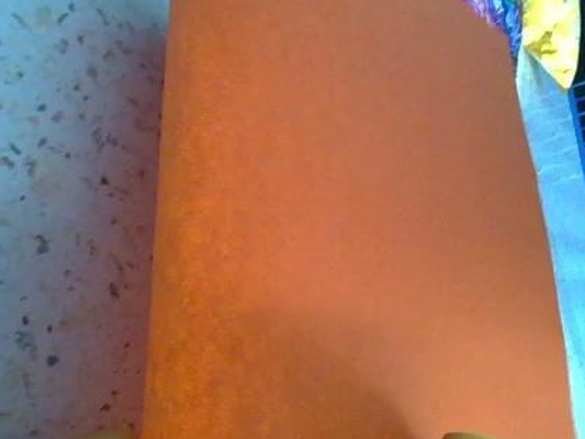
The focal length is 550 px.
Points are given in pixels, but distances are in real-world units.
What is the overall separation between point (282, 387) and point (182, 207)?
32 millimetres

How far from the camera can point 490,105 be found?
14.1 centimetres

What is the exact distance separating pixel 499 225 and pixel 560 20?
369mm

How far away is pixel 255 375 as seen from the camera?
0.080 metres

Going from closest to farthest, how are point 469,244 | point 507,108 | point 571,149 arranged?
point 469,244, point 507,108, point 571,149

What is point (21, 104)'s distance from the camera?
105mm

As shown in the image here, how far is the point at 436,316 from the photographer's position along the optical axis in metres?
0.105

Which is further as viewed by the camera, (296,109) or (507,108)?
(507,108)

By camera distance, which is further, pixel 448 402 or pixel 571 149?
pixel 571 149

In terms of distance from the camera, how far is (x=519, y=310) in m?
0.122

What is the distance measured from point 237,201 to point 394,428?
46 millimetres

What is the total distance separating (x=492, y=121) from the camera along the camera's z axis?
0.139 meters

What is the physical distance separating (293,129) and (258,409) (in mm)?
49

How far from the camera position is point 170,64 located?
0.099m

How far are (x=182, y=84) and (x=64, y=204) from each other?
35mm

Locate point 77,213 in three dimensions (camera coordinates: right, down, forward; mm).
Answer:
(-43, -1, 109)

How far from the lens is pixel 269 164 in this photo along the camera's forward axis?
0.310 ft

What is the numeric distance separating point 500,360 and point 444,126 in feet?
0.172

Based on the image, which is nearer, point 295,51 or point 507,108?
point 295,51

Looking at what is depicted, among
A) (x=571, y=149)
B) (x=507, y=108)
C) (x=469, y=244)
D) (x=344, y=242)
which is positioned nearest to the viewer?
(x=344, y=242)

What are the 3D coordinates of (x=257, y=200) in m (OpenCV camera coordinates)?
(-0.006, -0.003, 0.091)

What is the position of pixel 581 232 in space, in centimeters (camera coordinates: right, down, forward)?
(27.0, 1.3, 52.0)

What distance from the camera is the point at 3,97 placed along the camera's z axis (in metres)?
0.102
